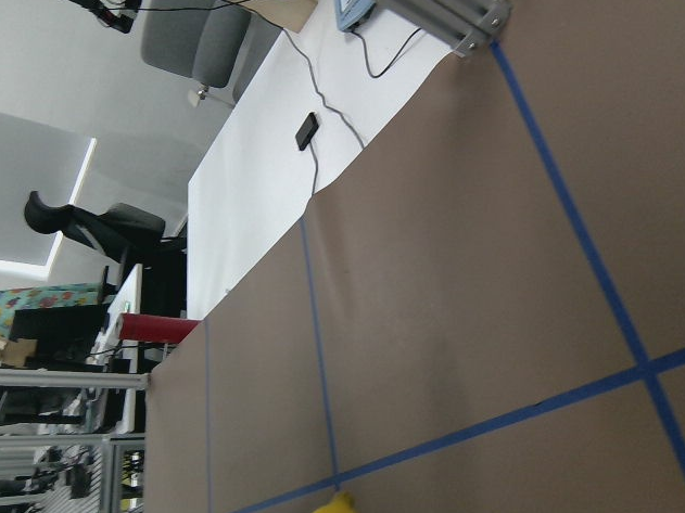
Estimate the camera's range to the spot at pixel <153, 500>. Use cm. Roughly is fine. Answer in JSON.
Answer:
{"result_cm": 116}
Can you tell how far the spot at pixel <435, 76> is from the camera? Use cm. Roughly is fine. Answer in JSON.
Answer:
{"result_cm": 61}
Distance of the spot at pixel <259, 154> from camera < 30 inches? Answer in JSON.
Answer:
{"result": false}
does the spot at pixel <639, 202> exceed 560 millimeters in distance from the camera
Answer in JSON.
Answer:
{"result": false}
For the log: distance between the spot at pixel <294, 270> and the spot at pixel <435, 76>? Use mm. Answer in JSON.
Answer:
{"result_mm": 372}
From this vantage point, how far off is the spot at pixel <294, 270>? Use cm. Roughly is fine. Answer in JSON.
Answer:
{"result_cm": 81}
